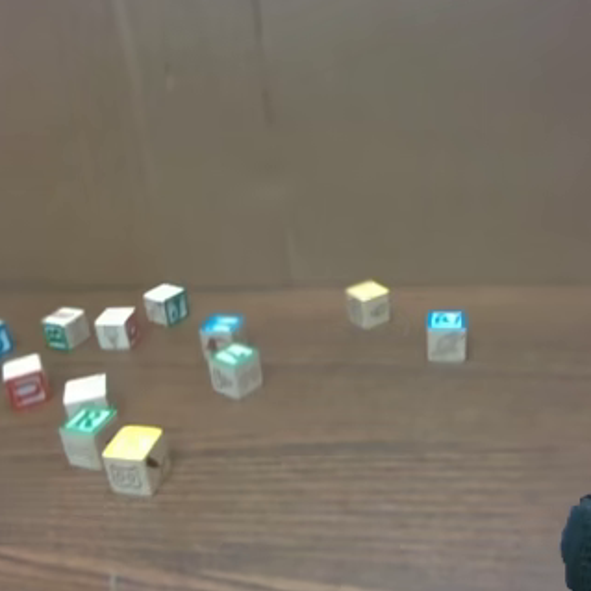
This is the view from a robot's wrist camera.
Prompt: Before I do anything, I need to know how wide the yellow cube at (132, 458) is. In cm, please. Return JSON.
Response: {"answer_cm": 3.8}

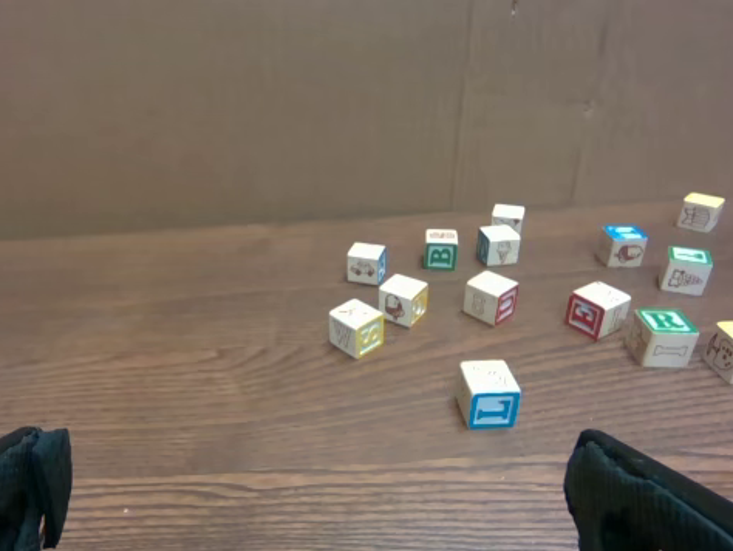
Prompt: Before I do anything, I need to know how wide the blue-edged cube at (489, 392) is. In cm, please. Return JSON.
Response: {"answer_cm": 3.4}

